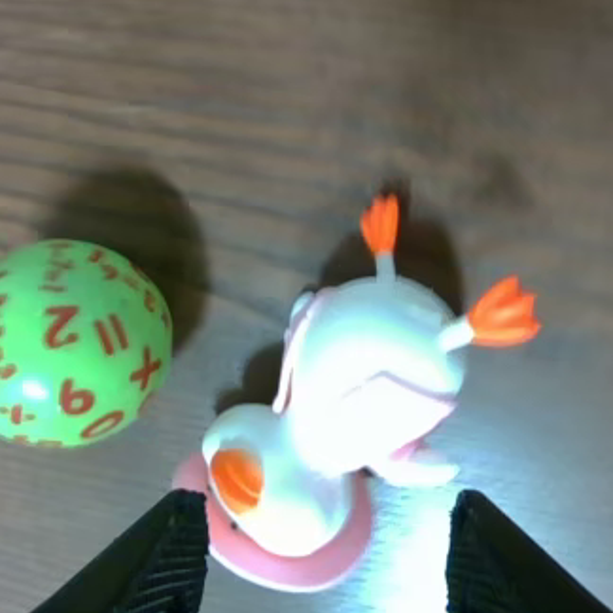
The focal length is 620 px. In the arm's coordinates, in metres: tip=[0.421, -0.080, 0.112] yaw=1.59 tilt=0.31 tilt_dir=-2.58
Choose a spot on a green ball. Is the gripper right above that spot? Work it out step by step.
Green ball: at (59, 343)
Where the gripper would land: (358, 372)
Error right in the picture ≈ -0.082 m
Error up in the picture ≈ 0.008 m
Picture right, in the arm's axes = (cos(yaw), sin(yaw)) = (cos(1.59), sin(1.59)) = (-0.019, 1.000)
Picture up, in the arm's axes = (-sin(yaw), cos(yaw)) = (-1.000, -0.019)
Move = error right × picture right + error up × picture up = -0.082 × (-0.019, 1.000) + 0.008 × (-1.000, -0.019) = (-0.006, -0.082) m
Target = tip + move = (0.421, -0.080) + (-0.006, -0.082) = (0.415, -0.162) m
Distance to move = √((-0.006)² + (-0.082)²) = 0.082 m
Lined up (within 0.02 m)? 0.082 ≥ 0.02, so no
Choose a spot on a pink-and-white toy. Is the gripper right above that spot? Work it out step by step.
Pink-and-white toy: at (379, 339)
Where the gripper would land: (358, 372)
Error right in the picture ≈ 0.005 m
Error up in the picture ≈ 0.009 m
Picture right, in the arm's axes = (cos(yaw), sin(yaw)) = (cos(1.59), sin(1.59)) = (-0.019, 1.000)
Picture up, in the arm's axes = (-sin(yaw), cos(yaw)) = (-1.000, -0.019)
Move = error right × picture right + error up × picture up = 0.005 × (-0.019, 1.000) + 0.009 × (-1.000, -0.019) = (-0.009, 0.005) m
Target = tip + move = (0.421, -0.080) + (-0.009, 0.005) = (0.412, -0.075) m
Distance to move = √((-0.009)² + 0.005²) = 0.010 m
Lined up (within 0.02 m)? 0.010 < 0.02, so yes
